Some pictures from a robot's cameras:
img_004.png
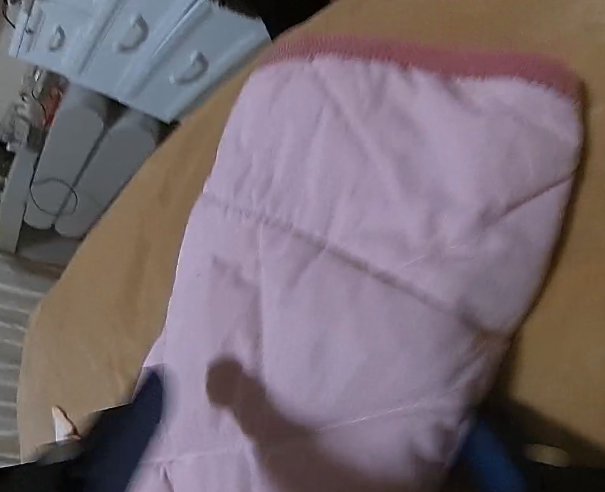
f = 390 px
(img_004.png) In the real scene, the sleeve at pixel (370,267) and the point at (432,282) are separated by 0.7 in, point to point.
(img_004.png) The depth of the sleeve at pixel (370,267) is 3.8 in.
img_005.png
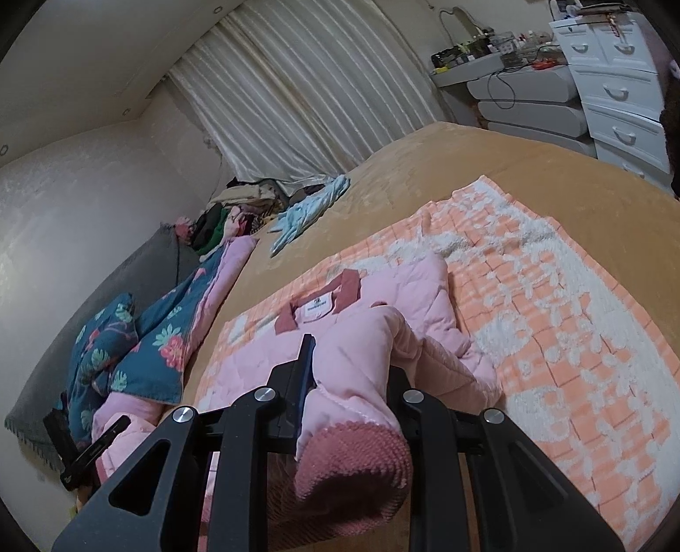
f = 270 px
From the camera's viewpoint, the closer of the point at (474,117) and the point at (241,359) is the point at (241,359).
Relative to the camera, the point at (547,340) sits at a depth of 9.5 in.
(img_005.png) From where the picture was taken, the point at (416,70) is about 78.9 in away.
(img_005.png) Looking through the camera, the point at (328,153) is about 99.9 in away.
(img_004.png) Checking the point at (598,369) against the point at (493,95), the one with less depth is the point at (598,369).
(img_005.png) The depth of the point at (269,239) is 60.4 in.
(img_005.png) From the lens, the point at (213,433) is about 2.5 in away.
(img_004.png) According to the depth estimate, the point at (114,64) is 36.8 in from the camera.
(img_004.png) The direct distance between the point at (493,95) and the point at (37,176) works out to 68.2 in.
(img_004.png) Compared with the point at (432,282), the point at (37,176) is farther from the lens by 49.8 in.
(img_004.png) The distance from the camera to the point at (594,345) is 2.7 in.
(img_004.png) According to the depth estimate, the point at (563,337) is 2.9 in from the camera.
